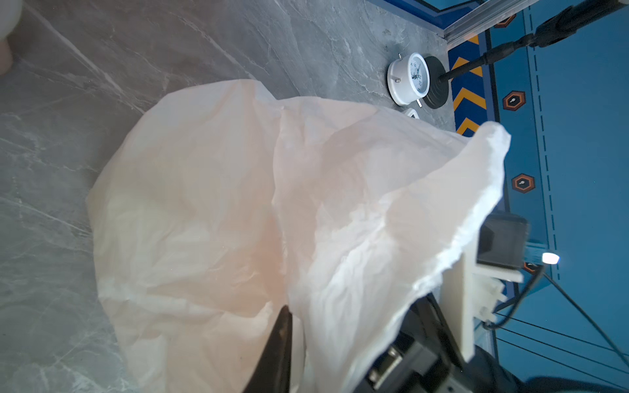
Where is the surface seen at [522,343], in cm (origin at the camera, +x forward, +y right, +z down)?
(59.8, 58.6, 38.2)

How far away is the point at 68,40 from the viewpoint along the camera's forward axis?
20.7 centimetres

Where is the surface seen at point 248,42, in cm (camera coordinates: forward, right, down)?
(30.1, -8.0, -19.2)

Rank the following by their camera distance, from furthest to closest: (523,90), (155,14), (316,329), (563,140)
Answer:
(523,90), (563,140), (155,14), (316,329)

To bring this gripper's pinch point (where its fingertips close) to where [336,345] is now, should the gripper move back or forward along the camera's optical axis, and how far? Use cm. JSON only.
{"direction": "back", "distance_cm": 1.8}

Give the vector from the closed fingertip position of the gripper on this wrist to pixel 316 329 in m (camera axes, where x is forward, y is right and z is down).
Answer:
(-0.012, 0.005, -0.003)

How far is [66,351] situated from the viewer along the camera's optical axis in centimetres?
19.8

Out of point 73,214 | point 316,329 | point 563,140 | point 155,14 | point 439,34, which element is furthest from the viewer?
point 439,34

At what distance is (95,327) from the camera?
0.21 metres

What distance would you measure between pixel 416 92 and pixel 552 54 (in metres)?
0.36

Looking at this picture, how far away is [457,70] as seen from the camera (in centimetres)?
48.7

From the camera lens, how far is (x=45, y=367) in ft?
0.63

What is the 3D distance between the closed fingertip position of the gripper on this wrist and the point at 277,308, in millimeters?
98

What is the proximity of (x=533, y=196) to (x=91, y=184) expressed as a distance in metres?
0.84

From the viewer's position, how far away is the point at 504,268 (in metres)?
0.13

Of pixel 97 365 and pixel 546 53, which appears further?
pixel 546 53

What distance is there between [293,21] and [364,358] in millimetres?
404

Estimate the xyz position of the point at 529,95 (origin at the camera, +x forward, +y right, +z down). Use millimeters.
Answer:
(531, 539, -220)

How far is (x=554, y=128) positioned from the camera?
1.661 feet

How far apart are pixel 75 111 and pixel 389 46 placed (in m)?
0.52

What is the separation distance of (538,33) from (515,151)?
272mm

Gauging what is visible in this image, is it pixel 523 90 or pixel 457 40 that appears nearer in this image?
pixel 523 90

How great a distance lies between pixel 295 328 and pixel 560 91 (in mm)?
750

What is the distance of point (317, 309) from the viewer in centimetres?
8.5

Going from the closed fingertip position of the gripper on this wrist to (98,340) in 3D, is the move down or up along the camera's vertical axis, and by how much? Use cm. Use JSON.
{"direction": "down", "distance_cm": 8.1}

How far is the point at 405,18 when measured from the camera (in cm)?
51.7
